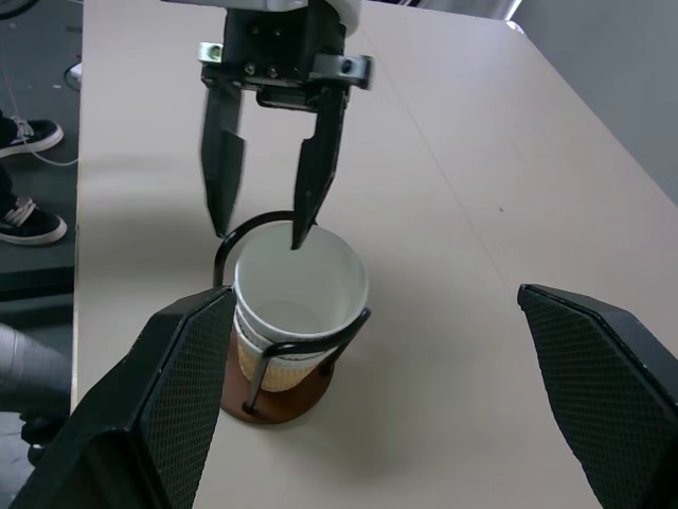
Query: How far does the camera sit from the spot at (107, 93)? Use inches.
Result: ~17.5 inches
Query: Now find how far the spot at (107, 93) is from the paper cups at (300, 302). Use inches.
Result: ~13.5 inches
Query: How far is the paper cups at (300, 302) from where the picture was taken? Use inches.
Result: ~11.3 inches
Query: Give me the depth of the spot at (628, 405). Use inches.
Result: ~2.6 inches
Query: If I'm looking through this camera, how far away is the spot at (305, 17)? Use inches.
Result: ~7.0 inches
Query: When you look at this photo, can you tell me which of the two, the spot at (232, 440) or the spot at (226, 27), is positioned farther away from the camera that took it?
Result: The spot at (232, 440)
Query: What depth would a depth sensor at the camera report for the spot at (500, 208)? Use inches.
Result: ~20.0 inches
